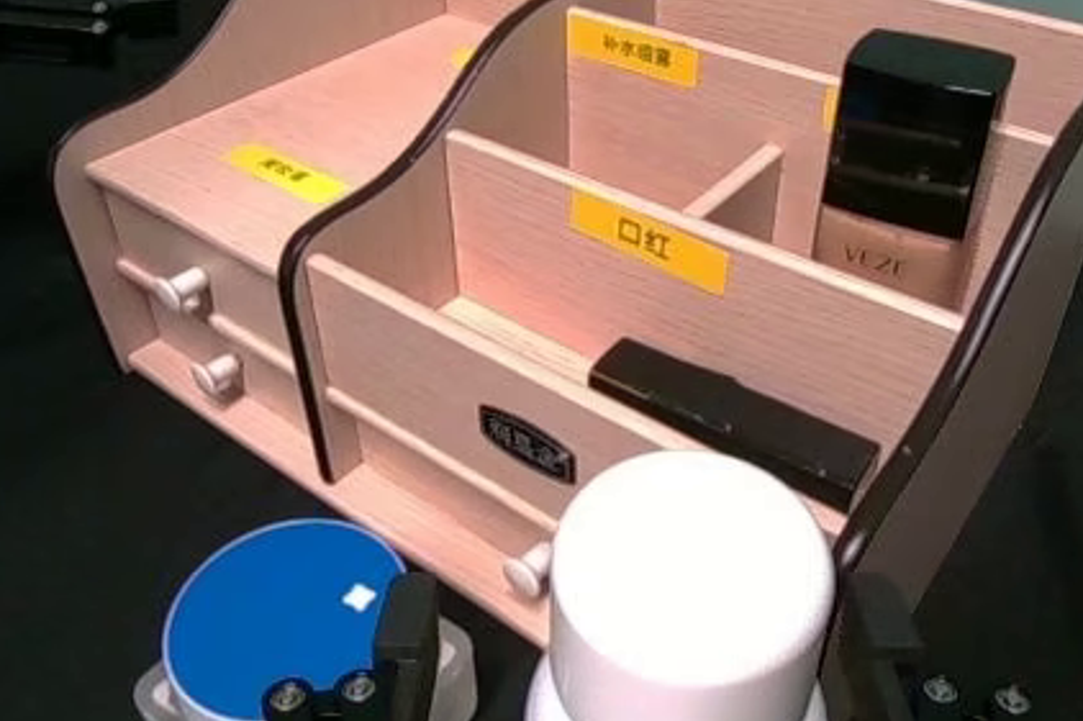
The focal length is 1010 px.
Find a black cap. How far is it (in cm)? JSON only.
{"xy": [922, 98], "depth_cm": 23.4}
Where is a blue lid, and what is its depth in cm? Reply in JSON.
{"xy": [283, 604], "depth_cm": 22.4}
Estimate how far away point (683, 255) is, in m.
0.262
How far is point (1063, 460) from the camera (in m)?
0.332
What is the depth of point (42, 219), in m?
0.459
